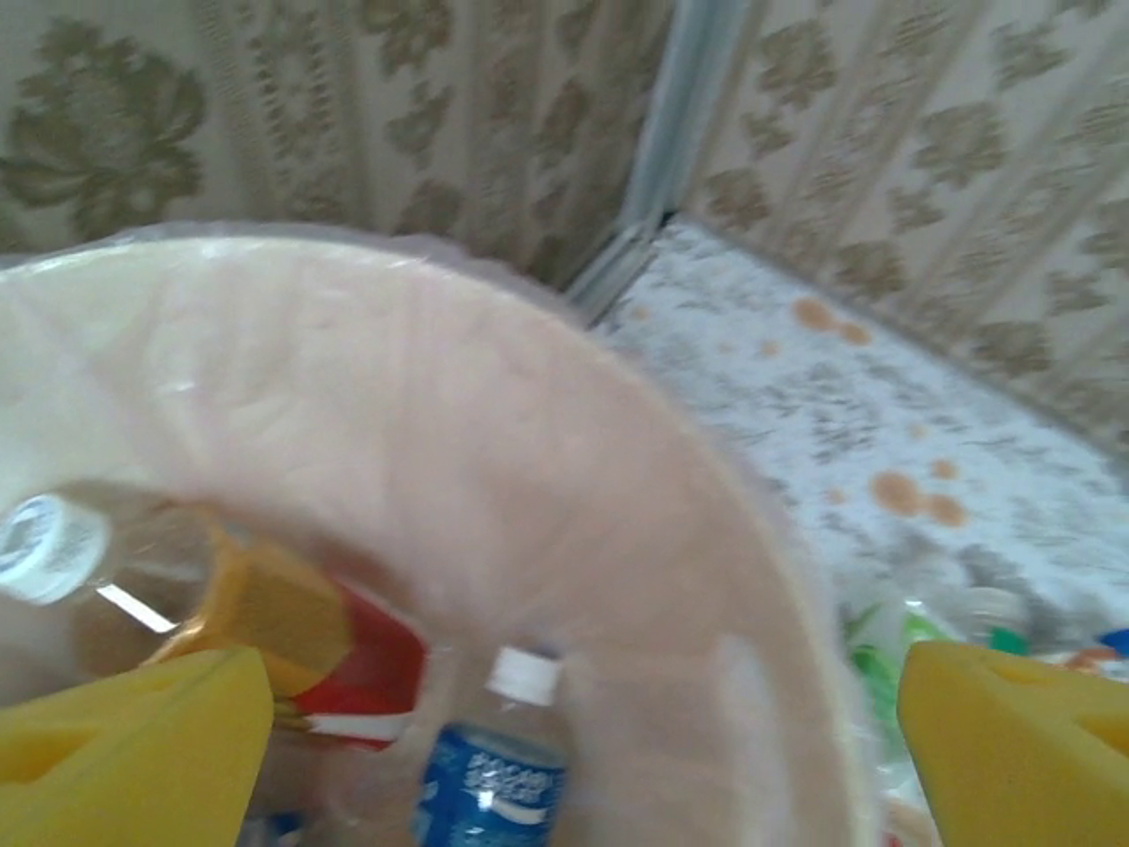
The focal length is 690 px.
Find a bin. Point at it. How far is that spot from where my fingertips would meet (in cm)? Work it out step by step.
Where the fingertips would meet: at (583, 676), depth ~ 9.4 cm
Bin: at (350, 389), depth ~ 23.6 cm
Forward = object depth - fingertip depth = 23.6 - 9.4 = 14.2 cm
Right of the fingertips ~ -7.8 cm
Down from the fingertips ~ -4.7 cm
Straight-line distance = sqrt(forward**2 + right**2 + down**2) = sqrt(14.2**2 + (-7.8)**2 + (-4.7)**2) = 16.9 cm
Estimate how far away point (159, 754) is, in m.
0.071
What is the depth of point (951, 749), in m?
0.083
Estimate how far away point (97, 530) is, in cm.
21.7
